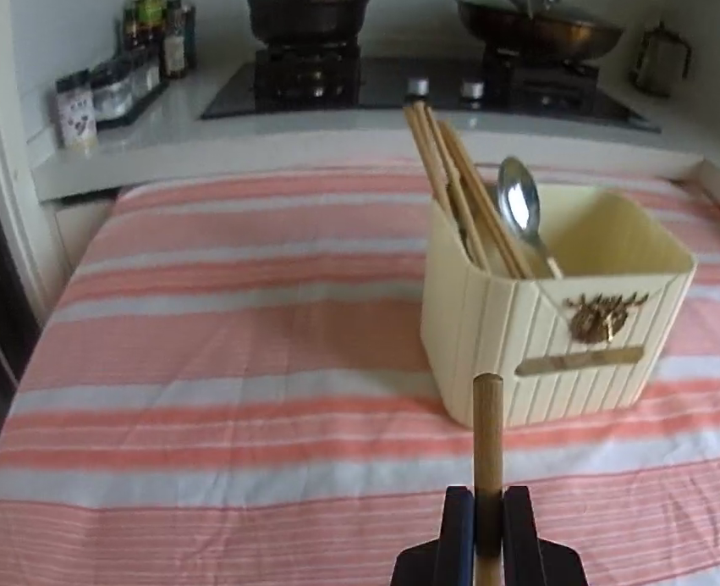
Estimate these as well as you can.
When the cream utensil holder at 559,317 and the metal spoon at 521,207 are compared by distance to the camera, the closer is the cream utensil holder.
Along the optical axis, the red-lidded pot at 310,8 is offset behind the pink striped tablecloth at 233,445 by 44 centimetres.
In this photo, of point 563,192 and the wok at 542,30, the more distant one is the wok at 542,30.
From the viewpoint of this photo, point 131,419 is 35 centimetres away.
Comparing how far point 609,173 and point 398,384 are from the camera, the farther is point 609,173.
